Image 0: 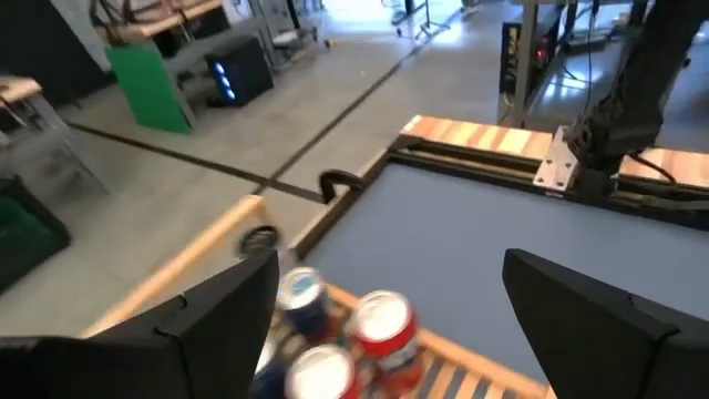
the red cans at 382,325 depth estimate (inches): 13.2
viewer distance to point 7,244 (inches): 65.5
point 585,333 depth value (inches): 2.9
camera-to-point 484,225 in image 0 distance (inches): 23.8
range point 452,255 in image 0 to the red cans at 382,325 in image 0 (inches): 10.5
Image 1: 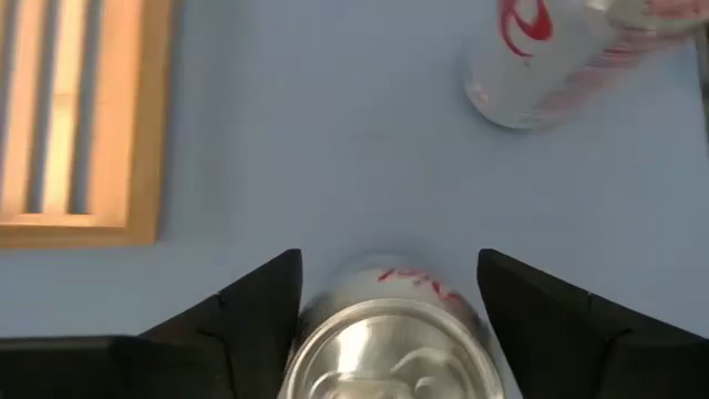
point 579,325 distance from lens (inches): 2.5
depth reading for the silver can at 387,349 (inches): 3.3
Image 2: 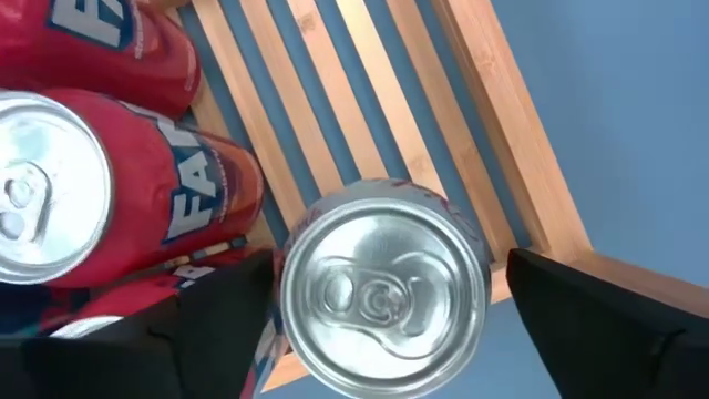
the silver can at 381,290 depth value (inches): 3.7
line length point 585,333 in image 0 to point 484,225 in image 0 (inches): 21.9
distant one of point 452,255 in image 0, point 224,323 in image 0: point 452,255 in image 0
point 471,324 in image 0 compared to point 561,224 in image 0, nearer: point 471,324 in image 0
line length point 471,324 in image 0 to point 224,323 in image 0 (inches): 18.0
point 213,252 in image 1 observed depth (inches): 8.1
